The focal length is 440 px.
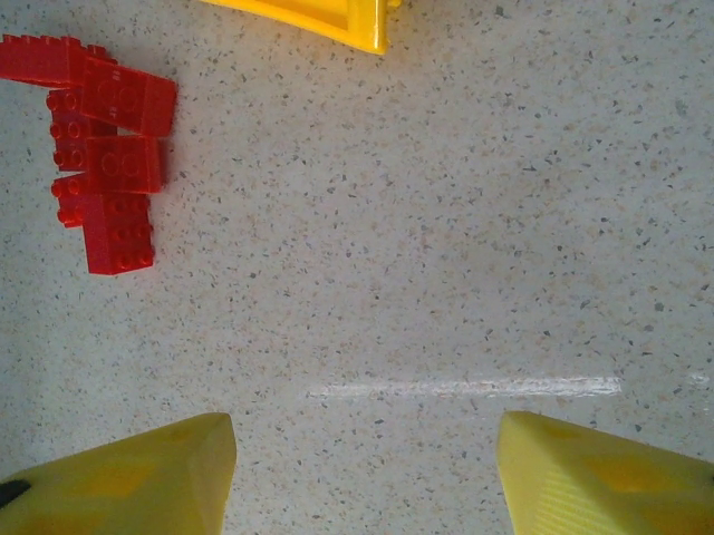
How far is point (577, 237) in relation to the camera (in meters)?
0.192

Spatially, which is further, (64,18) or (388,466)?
(64,18)

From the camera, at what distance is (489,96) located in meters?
0.194

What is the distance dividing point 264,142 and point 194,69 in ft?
0.198

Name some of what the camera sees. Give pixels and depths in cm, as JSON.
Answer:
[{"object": "loose legos", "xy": [109, 165], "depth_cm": 25.1}]

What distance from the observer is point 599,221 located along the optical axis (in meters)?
0.188

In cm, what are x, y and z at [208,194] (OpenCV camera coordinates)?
(-8.9, -4.6, 25.7)

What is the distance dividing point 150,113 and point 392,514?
0.870 feet

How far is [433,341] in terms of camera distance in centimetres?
22.5

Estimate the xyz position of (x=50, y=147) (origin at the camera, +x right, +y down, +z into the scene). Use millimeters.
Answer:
(-211, -85, 296)

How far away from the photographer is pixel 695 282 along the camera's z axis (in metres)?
0.179

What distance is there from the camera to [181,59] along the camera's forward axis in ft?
0.808

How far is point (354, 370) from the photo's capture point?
0.245 m

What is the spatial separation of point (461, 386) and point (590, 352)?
6.3 cm

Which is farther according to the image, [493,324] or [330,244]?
[330,244]

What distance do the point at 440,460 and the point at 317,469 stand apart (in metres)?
0.079

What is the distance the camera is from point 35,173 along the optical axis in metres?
0.306

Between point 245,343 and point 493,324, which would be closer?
point 493,324
